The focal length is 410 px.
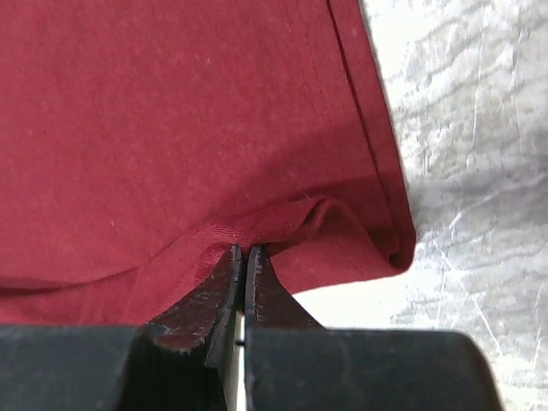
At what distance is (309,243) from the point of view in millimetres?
191

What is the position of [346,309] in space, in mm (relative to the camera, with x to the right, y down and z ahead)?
(37, 53, 209)

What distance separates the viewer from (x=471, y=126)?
0.530 feet

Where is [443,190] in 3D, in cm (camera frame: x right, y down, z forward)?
(7.1, -0.6, 17.3)

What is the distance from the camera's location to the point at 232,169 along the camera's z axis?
0.690 feet

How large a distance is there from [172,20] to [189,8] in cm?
1.1

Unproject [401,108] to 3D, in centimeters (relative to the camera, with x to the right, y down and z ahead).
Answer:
(5.3, -4.0, 17.0)

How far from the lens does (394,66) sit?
166mm

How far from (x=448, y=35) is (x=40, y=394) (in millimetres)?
170

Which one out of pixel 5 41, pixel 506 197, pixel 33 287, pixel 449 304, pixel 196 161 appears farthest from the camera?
pixel 33 287

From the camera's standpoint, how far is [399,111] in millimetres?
170

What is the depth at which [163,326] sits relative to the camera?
0.252 feet

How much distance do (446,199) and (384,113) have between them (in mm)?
45

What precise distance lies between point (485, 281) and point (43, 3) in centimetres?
27.1

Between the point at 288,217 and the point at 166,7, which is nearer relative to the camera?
the point at 288,217

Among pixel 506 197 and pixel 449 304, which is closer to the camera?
pixel 506 197

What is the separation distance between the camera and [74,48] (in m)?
0.227

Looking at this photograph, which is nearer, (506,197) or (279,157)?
(506,197)

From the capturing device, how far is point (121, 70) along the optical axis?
21.9 centimetres

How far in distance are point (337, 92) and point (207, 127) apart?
70mm

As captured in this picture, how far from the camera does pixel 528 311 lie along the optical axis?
0.572ft

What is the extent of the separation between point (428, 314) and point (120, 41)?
0.683 ft

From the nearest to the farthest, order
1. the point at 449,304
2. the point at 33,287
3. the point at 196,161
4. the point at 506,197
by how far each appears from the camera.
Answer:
the point at 506,197 < the point at 449,304 < the point at 196,161 < the point at 33,287
